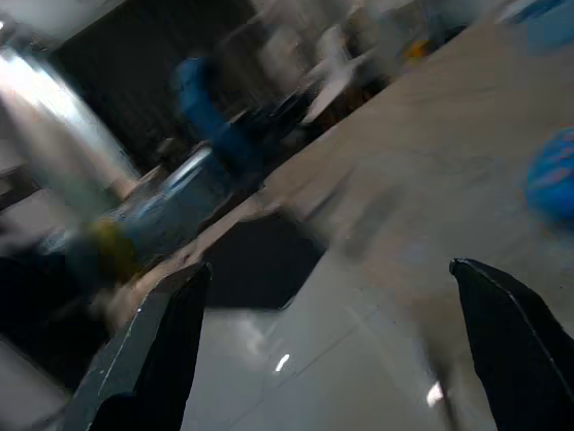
What's the z-distance of the surface at column 327, row 272 from the camera in inches? Digits only.
13.2

Give me the range from the camera to the surface at column 57, row 263. Measure in inches. Digits only.
13.7

How far is the surface at column 496, row 274 away from the surface at column 460, row 199 in inches? Digits only.
8.6

camera to the surface at column 232, row 182 distance pls
Measure in inches. Digits only.
16.6

What depth would a depth sensor at the camera report for the surface at column 87, row 245 in inches? Digits only.
14.3

Distance of the surface at column 165, row 287 from camera < 2 in? Write 1 for yes and 0 for no.
0

How far from the camera would you say the surface at column 460, row 199 is in inches? Digits only.
11.6

Camera-to-surface at column 496, row 274 range in inches? Digits only.
3.7

